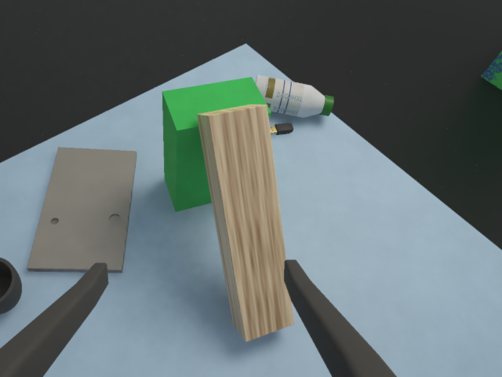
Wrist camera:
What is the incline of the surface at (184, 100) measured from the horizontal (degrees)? 0°
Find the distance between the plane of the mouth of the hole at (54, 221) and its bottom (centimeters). 0.5 centimeters
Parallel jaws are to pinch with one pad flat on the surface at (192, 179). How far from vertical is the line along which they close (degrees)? 90°
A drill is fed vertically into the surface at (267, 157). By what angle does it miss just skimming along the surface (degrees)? 44°
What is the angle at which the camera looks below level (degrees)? 55°
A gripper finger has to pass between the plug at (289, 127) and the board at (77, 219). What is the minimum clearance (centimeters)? 19.4 centimeters
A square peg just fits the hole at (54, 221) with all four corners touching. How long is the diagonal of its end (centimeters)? 0.9 centimeters
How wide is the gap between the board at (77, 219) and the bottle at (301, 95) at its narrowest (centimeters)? 18.6 centimeters
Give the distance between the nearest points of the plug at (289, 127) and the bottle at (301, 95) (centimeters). 1.5 centimeters
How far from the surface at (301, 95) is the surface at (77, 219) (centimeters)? 35.3 centimeters
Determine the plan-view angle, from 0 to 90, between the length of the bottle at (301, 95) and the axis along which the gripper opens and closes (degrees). 10°
